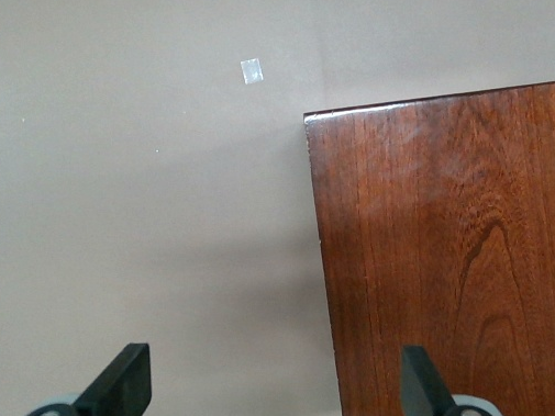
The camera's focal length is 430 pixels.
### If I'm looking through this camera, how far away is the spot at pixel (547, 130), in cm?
34.9

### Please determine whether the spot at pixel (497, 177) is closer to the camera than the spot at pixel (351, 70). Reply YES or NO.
YES

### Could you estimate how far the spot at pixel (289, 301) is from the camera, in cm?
60.3

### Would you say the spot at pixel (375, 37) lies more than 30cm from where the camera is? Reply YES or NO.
YES

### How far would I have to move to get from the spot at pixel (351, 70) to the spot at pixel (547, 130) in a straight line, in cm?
26.8

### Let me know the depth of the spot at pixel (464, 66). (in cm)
54.2

